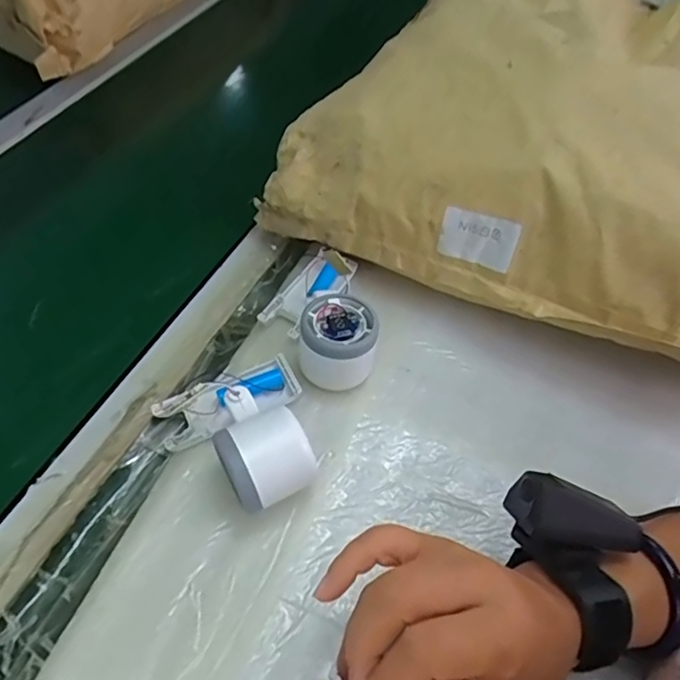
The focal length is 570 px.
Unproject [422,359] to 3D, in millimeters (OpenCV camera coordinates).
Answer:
(68, 16, 472)

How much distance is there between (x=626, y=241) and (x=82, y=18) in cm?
63.7

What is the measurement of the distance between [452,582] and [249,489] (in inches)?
6.08

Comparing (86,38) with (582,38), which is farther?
(86,38)

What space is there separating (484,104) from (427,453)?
267 mm

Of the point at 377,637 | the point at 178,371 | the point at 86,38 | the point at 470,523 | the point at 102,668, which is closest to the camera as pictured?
the point at 377,637

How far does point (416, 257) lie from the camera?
0.476 metres

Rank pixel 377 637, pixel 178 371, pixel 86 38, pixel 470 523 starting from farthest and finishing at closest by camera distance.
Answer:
pixel 86 38 > pixel 178 371 > pixel 470 523 > pixel 377 637

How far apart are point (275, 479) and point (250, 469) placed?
0.017 m

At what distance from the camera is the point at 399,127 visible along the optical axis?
455 mm

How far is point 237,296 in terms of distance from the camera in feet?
1.660

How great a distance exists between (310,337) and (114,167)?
44.7 cm

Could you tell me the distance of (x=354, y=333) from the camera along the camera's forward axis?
0.426m

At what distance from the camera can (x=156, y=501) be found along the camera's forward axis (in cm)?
39.2

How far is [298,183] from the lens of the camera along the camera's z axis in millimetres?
495

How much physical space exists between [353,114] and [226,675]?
419mm

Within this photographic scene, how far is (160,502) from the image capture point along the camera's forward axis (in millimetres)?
391

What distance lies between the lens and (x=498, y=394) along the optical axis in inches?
18.36

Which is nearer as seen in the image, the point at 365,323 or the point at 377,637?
the point at 377,637

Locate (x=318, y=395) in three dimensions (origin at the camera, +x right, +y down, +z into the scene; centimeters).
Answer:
(-1.6, 4.2, 44.0)

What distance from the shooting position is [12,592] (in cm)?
35.7

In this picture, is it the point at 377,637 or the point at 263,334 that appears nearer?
the point at 377,637

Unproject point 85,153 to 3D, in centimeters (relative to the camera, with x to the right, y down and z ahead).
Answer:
(-31.2, -22.8, 70.3)
